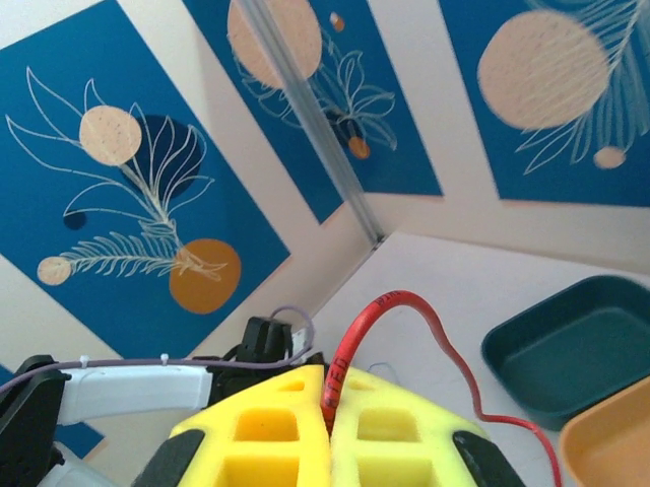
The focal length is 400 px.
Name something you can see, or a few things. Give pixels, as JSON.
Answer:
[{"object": "red cable", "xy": [359, 335]}]

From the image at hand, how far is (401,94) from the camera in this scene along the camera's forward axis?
2.441 feet

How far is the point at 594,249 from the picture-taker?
0.683 m

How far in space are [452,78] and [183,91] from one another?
50.0cm

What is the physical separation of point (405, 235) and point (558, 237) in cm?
37.9

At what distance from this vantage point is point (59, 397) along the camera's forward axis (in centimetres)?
41.0

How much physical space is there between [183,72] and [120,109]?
0.141 meters

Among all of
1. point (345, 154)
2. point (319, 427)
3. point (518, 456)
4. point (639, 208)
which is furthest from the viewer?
point (345, 154)

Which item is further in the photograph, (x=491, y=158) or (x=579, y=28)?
(x=491, y=158)

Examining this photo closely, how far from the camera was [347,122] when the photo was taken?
0.897 meters

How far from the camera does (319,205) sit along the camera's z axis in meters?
1.008

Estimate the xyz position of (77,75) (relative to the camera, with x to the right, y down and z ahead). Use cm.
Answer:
(-41.3, -28.3, 66.6)

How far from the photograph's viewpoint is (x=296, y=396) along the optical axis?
0.075 m

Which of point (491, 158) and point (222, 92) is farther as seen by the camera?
point (222, 92)

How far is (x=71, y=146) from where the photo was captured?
0.674m

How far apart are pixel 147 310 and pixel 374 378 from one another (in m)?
0.795

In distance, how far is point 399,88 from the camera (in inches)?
29.00

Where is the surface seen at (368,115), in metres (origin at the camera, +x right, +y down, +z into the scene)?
(0.095, -0.270, 0.839)
